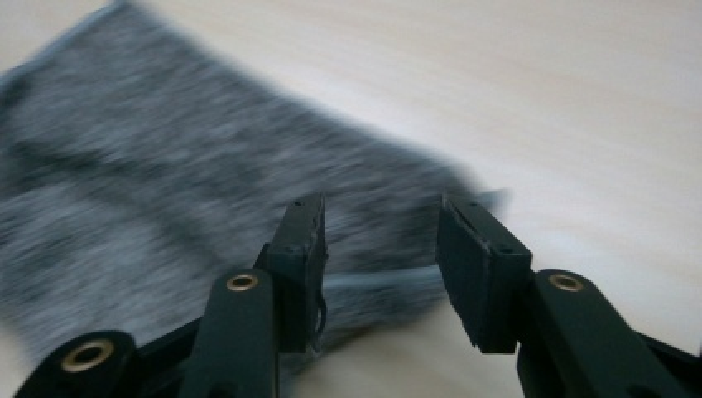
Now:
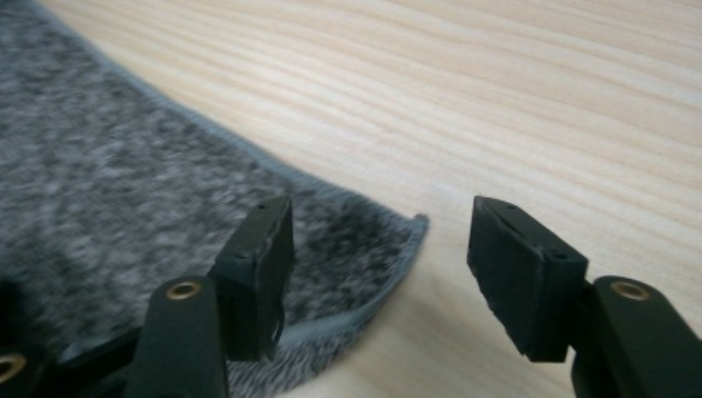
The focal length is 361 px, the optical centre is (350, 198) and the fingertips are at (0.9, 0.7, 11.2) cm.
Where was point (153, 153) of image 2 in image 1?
[268, 137]
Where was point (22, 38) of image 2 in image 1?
[136, 41]
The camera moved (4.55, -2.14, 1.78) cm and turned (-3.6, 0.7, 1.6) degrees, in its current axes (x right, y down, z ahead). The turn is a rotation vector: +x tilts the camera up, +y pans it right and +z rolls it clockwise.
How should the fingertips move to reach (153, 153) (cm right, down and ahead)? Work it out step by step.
Same point in image 1: (268, 137)
Lens distortion: small
Without the rotation = (268, 137) rotated by (3.6, -0.7, -1.6) degrees = (260, 116)
Shift in x = 260 − 153 = 107 px
Pixels from centre = 260 − 350 = -90 px
Depth = (focal length × move right − pixels from centre × move ahead) / shift = (361 × 4.55 − (-90) × 1.78) / 107 = (1642.55 − (-160.2)) / 107 = 1802.75 / 107 = 16.8 cm
Right of the camera = (x − centre x) × depth / focal length = (153 − 350) × 16.8 / 361 = -9.2 cm
Down from the camera = (y − centre y) × depth / focal length = (153 − 198) × 16.8 / 361 = -2.1 cm
From the fingertips = (right, down, depth) − fingertips = (-9.2, -2.1, 16.8) − (0.9, 0.7, 11.2) = (-10.1, -2.8, 5.6) cm
Is that point where the fingertips would close? no
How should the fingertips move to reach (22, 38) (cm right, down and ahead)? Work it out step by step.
Same point in image 1: (136, 41)
Lens distortion: small
Without the rotation = (136, 41) rotated by (3.6, -0.7, -1.6) degrees = (119, 18)
Shift in x = 119 − 22 = 97 px
Pixels from centre = 119 − 350 = -231 px
Depth = (focal length × move right − pixels from centre × move ahead) / shift = (361 × 4.55 − (-231) × 1.78) / 97 = (1642.55 − (-411.18)) / 97 = 2053.73 / 97 = 21.2 cm
Right of the camera = (x − centre x) × depth / focal length = (22 − 350) × 21.2 / 361 = -19.3 cm
Down from the camera = (y − centre y) × depth / focal length = (38 − 198) × 21.2 / 361 = -9.4 cm
From the fingertips = (right, down, depth) − fingertips = (-19.3, -9.4, 21.2) − (0.9, 0.7, 11.2) = (-20.2, -10.1, 10.0) cm
Is that point where the fingertips would close? no
